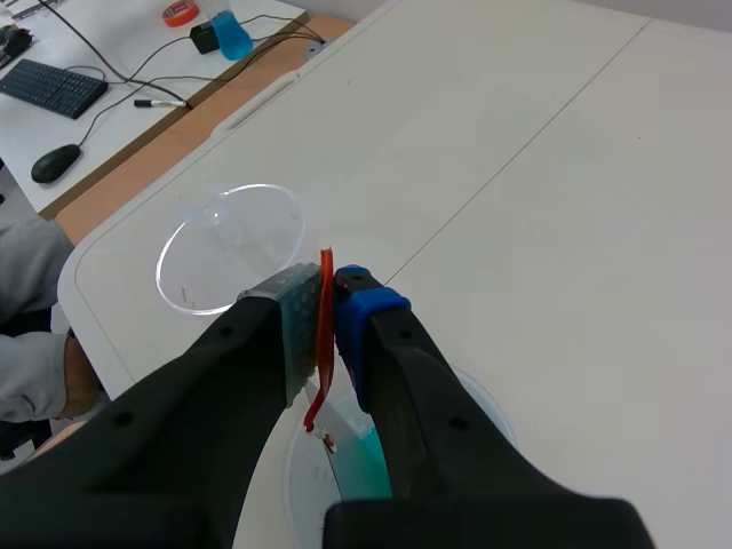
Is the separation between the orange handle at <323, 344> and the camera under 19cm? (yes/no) Yes
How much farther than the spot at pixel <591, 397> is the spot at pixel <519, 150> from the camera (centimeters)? 10.6cm
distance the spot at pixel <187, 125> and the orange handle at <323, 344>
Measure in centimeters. 89.1cm
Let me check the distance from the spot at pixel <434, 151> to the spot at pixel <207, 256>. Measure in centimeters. 21.1cm
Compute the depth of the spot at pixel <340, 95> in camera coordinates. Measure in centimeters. 45.0cm
